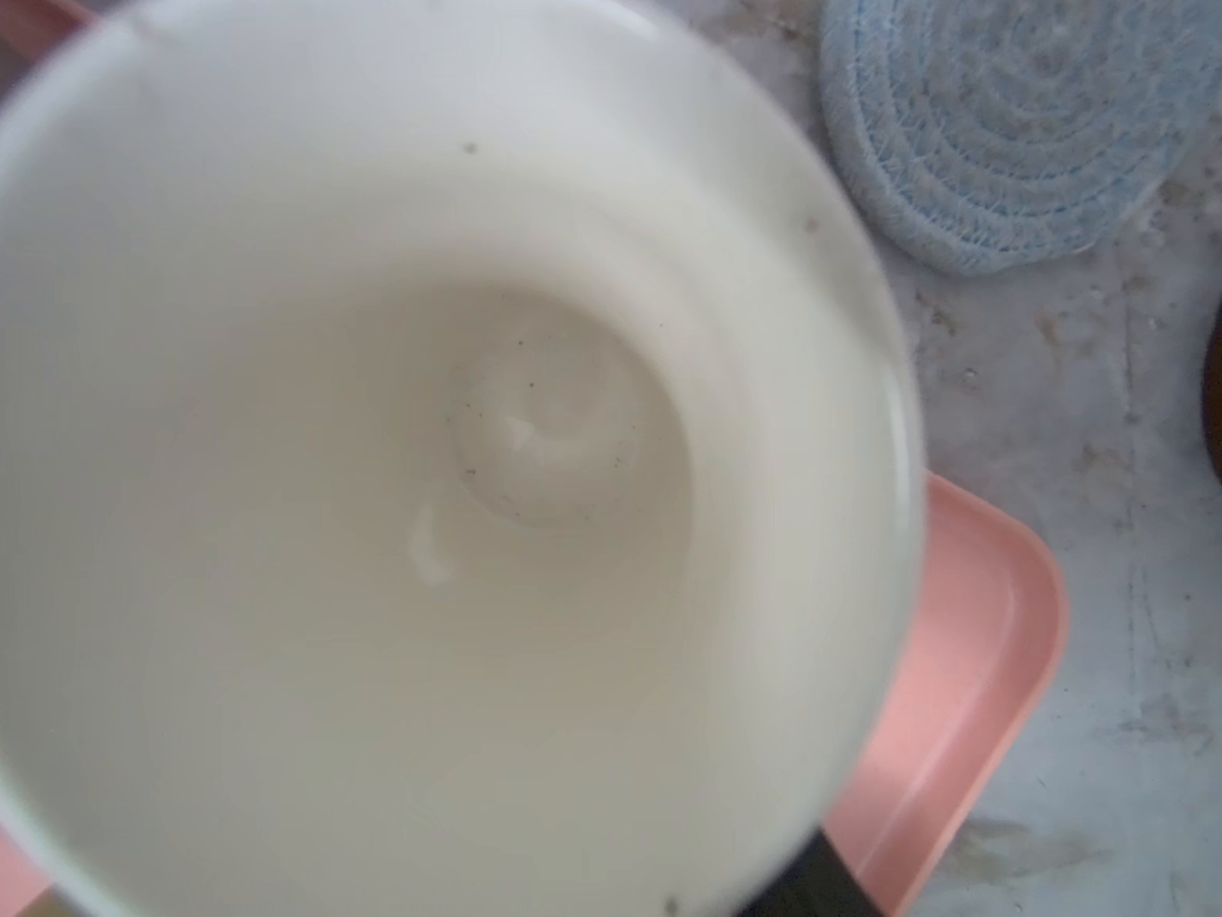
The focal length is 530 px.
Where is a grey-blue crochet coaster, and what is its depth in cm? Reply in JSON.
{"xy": [1015, 99], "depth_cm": 13.5}
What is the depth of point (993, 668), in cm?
16.0
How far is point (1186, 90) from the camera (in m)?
0.14
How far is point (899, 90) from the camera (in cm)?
13.5
